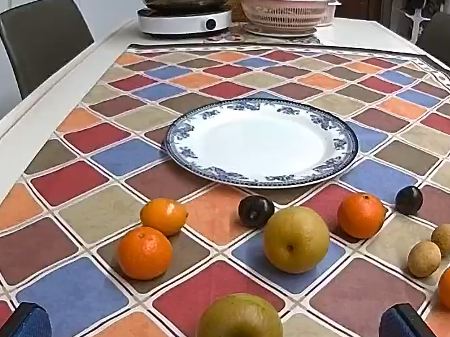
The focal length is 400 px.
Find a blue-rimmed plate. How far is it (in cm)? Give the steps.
Pixel: (260, 143)
Edge pixels: (167, 133), (357, 152)
Size in pixels = sqrt((357 - 167)^2 + (152 - 133)^2) = 191 px
Physical size ≈ 21.5 cm
Distance from the camera = focal length * physical size / size in pixels = 400 * 21.5 / 191 = 45.0 cm
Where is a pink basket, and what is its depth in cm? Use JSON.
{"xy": [278, 13], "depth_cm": 87.5}
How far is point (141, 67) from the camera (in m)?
0.738
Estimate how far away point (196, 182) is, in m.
0.396
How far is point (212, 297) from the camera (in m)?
0.273
